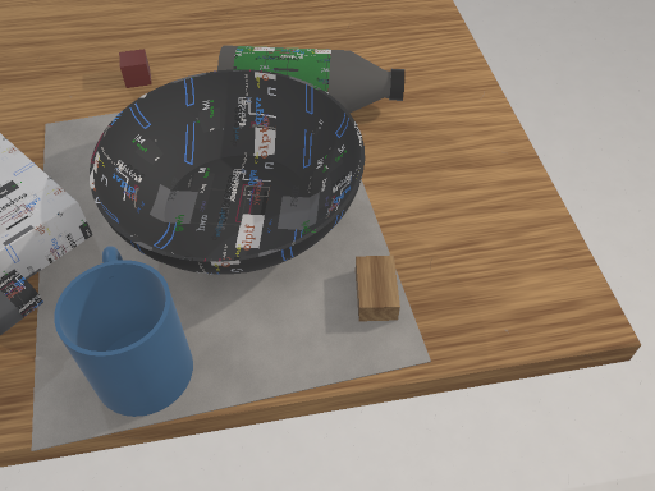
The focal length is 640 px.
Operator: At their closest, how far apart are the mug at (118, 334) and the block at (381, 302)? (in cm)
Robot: 12.8
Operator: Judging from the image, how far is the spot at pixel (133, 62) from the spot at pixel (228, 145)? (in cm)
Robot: 15.2
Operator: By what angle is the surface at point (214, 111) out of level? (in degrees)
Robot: 55
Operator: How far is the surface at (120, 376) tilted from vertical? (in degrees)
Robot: 0
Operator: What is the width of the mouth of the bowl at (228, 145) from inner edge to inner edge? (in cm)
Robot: 21.1
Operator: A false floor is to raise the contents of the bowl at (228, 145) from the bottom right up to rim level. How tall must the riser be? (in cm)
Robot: 6.3
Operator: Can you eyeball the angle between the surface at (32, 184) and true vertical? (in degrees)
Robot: 90
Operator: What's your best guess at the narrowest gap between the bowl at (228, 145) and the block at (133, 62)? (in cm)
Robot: 10.4
